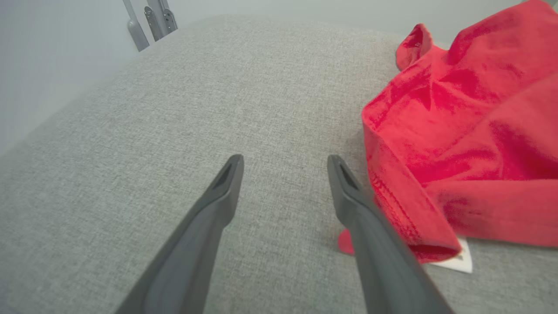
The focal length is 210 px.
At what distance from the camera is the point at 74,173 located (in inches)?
5.62

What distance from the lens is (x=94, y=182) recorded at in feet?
0.453

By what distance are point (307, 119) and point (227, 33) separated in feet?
0.653

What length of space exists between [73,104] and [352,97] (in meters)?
0.266

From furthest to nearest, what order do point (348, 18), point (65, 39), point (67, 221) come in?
point (348, 18) > point (65, 39) > point (67, 221)

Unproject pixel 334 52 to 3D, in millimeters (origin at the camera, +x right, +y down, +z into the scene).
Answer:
(65, -113, 241)

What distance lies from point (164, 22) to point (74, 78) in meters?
0.379

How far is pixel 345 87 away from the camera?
0.195m

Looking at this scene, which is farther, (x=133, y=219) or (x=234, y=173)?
(x=133, y=219)

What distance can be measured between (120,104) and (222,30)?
177mm

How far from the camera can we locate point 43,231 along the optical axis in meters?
0.118

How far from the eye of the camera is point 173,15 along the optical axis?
2.301 ft

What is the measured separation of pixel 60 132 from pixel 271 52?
0.212 metres

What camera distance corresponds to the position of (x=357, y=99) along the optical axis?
18.4 centimetres

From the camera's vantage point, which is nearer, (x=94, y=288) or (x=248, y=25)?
(x=94, y=288)

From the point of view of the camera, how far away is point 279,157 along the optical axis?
14.8 centimetres

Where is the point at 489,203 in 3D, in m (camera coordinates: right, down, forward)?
(0.100, 0.025, 0.096)

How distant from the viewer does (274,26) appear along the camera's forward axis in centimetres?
29.9

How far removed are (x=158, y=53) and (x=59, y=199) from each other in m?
0.196

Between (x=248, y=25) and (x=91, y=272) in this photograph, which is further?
(x=248, y=25)

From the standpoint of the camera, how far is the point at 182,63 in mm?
232

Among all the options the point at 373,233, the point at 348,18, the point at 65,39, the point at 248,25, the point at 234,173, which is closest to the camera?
the point at 373,233

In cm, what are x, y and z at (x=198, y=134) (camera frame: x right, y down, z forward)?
(-6.0, -1.2, 16.2)
